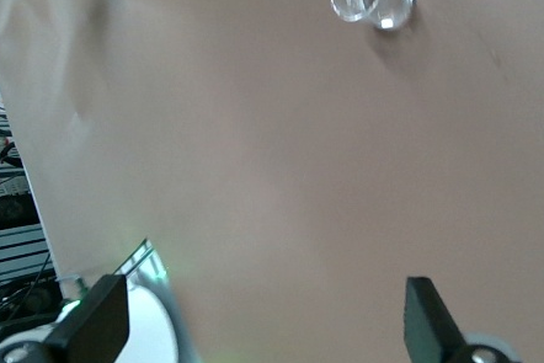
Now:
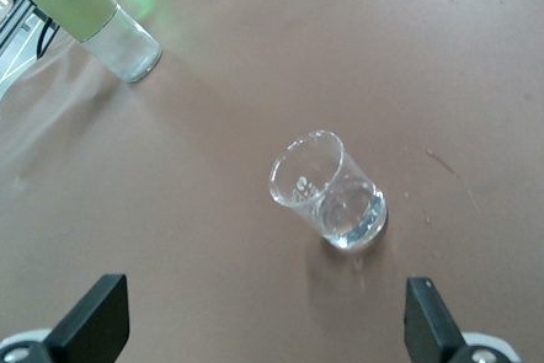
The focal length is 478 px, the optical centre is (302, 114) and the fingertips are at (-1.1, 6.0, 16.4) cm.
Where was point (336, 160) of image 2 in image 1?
out of view
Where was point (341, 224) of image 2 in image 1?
[385, 11]
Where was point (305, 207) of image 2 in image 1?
[369, 12]
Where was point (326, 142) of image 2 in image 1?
out of view
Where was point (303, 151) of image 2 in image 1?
out of view
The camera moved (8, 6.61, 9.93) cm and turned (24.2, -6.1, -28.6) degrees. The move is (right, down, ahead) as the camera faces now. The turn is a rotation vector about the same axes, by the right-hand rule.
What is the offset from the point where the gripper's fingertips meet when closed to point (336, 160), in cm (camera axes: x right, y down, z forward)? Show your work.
Same point in image 1: out of view, so can't triangulate
Depth ≈ 28.1 cm
Right of the camera = (x - centre x) * depth / focal length = (336 - 302) * 28.1 / 478 = 2.0 cm
Down from the camera = (y - centre y) * depth / focal length = (160 - 114) * 28.1 / 478 = 2.7 cm
From the fingertips = (right, down, depth) - fingertips = (2.0, 2.7, 28.1) - (-1.1, 6.0, 16.4) = (3.1, -3.3, 11.7) cm
Between the fingers? no
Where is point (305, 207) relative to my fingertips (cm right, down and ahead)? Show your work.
Same point in image 1: (369, 12)
Lens distortion: small
Without the rotation = (369, 12) rotated by (-24.2, 6.1, 28.6) degrees = (413, 269)
Parallax in x = 413 - 305 = 108 px
Pixels from centre = 413 - 302 = 111 px
Depth = (focal length * move right - pixels from centre * move ahead) / parallax = (478 * 8 - 111 * 9.93) / 108 = (3824 - 1102.23) / 108 = 2721.77 / 108 = 25.2 cm
Right of the camera = (x - centre x) * depth / focal length = (305 - 302) * 25.2 / 478 = 0.2 cm
Down from the camera = (y - centre y) * depth / focal length = (207 - 114) * 25.2 / 478 = 4.9 cm
From the fingertips = (right, down, depth) - fingertips = (0.2, 4.9, 25.2) - (-1.1, 6.0, 16.4) = (1.3, -1.1, 8.8) cm
Between the fingers? no
